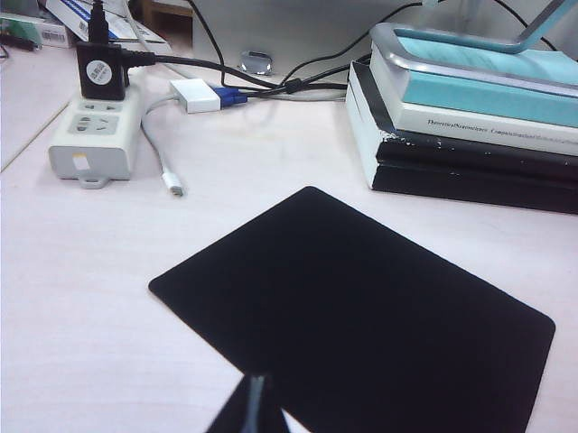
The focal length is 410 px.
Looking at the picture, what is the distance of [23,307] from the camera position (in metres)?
0.237

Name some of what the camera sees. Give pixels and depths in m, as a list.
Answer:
- counter (80, 298): 0.247 m

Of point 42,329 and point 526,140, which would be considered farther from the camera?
point 526,140

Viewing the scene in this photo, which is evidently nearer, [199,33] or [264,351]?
[264,351]

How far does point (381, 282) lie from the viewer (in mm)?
295

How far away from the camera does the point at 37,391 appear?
0.660 ft

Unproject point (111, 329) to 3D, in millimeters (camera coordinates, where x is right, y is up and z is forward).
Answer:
(-105, -64, 234)

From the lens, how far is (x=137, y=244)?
0.948ft

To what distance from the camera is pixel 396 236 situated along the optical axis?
0.339 meters

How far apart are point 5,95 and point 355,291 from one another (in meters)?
0.411

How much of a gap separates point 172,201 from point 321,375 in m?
0.184

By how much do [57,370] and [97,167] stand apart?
17.0 cm

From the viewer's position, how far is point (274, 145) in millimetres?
431

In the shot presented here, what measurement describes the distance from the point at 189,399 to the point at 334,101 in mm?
435

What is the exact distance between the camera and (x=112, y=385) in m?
0.210

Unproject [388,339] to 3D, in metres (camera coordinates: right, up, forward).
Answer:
(0.057, -0.076, 0.256)

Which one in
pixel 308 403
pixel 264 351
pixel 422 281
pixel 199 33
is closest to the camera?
pixel 308 403

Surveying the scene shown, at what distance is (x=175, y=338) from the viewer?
0.236 m
